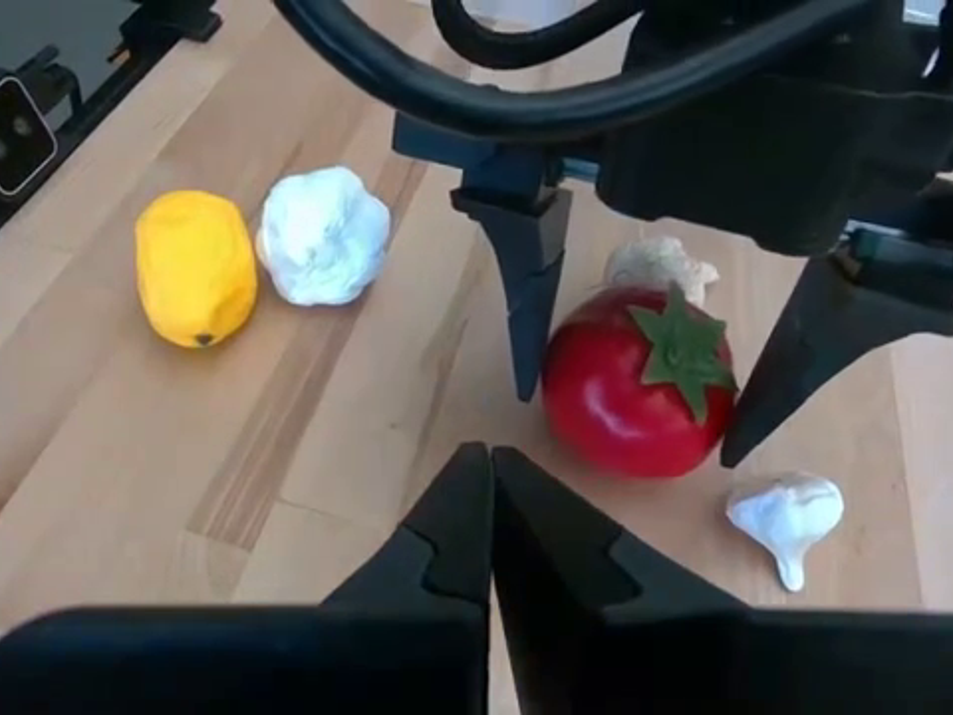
Find the garlic bulb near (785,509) in the image. Is the yellow lemon to the right or left of it?

left

Please say whether the glossy red fruit near (636,376) appears left or right of the yellow lemon in the photo.

right

Is the yellow lemon down or up from the glossy red fruit near (636,376), going by the image?

up

Is the glossy red fruit near (636,376) too wide for gripper fingers that max out at 100 millimeters?

nope

